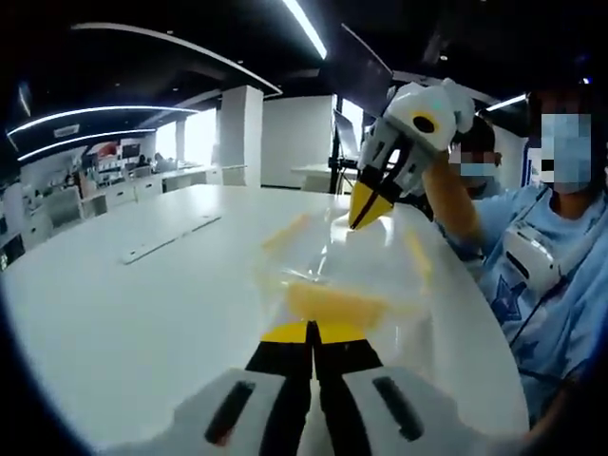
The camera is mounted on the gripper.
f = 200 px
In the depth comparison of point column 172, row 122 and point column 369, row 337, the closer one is point column 369, row 337.
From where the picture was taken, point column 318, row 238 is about 0.393 meters away.
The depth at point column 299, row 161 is 4.764 meters.
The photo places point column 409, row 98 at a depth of 0.147 meters.
